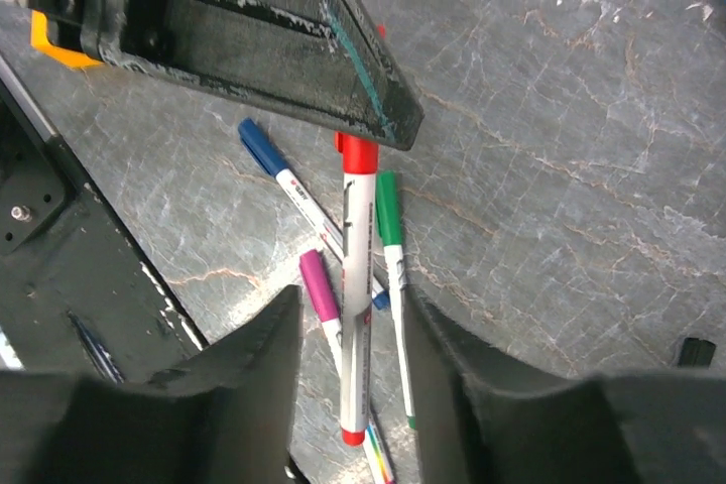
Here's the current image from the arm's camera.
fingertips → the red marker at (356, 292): 0.9 cm
